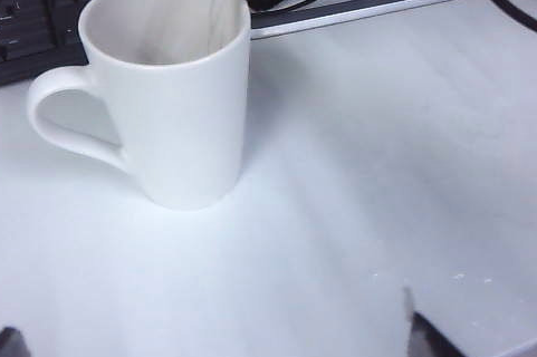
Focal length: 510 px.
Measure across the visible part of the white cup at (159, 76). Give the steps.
Physical span ≈ 10.2 cm
Endpoints: (80, 31), (244, 124)
Apparent span = sqrt((244 - 80)^2 + (124 - 31)^2) = 189 px
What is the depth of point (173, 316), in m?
0.28
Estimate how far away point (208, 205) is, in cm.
32.7
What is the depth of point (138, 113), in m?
0.26
